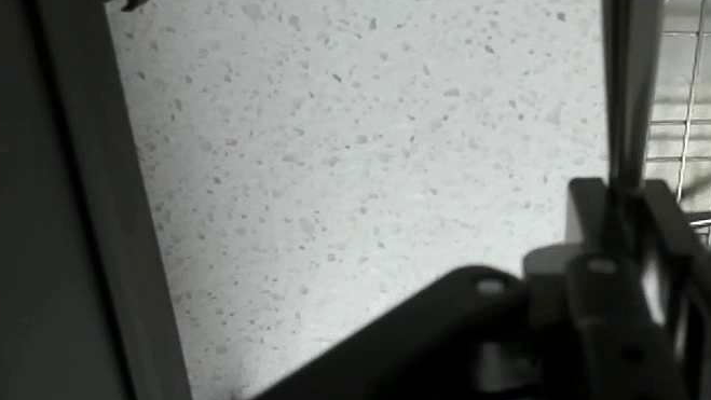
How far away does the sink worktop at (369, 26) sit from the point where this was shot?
Somewhere near 10.5 inches.
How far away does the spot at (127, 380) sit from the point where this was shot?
Somewhere near 9.1 inches.
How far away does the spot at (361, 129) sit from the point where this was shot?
Somewhere near 11.2 inches.
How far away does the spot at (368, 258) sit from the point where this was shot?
Somewhere near 12.1 inches.
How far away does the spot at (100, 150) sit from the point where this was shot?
Somewhere near 8.2 inches.
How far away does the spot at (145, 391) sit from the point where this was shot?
Somewhere near 9.3 inches.
